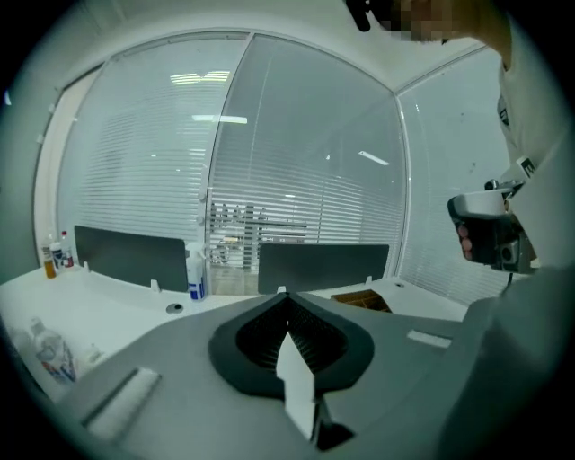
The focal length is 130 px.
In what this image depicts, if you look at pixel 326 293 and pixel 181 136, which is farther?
pixel 326 293

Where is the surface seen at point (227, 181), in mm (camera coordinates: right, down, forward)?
(-230, -176, 485)

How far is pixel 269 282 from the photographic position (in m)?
0.55

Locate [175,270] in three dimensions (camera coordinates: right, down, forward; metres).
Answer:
(-0.446, 0.175, 0.438)

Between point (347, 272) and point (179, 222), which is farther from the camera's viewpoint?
point (347, 272)

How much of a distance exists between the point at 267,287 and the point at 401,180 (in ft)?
3.59

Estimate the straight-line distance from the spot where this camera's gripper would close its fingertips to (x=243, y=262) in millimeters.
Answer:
464

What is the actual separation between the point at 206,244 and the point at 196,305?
0.796 feet

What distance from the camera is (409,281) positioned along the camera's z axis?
72.8 centimetres

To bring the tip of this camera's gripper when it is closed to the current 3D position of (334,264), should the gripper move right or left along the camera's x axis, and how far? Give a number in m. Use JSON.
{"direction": "right", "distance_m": 0.222}

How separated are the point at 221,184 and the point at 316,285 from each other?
60.7cm

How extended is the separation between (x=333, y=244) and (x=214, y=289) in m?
0.57

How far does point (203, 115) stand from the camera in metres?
0.42

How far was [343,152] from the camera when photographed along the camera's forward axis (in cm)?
61.2

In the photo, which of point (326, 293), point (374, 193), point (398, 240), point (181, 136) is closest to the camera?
point (181, 136)

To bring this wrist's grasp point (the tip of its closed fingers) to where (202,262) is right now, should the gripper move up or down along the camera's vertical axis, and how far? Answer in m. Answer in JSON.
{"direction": "down", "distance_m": 0.081}

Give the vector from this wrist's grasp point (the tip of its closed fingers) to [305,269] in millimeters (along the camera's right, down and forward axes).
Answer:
(75, 133, 474)

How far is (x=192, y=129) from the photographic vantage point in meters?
0.41

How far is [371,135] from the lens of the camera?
2.154 feet

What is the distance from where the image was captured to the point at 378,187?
27.71 inches

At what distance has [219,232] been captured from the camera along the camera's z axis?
1.617ft

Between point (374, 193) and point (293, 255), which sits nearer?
point (293, 255)

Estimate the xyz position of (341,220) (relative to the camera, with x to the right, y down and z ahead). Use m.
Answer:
(0.271, -0.034, 0.645)

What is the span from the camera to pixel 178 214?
0.44 metres

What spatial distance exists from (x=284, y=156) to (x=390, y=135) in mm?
835

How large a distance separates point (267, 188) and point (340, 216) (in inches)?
14.62

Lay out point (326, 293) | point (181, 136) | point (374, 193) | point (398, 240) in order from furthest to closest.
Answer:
point (398, 240), point (374, 193), point (326, 293), point (181, 136)
